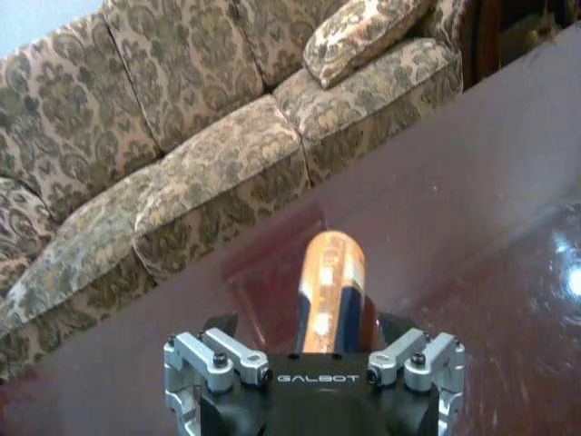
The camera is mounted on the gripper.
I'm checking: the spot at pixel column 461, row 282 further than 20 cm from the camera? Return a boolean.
True
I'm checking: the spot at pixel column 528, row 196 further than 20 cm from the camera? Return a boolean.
True
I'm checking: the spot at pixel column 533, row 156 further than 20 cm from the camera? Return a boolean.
True
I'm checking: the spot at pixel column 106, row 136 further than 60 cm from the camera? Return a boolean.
True
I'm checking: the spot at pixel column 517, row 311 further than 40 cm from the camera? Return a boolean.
False
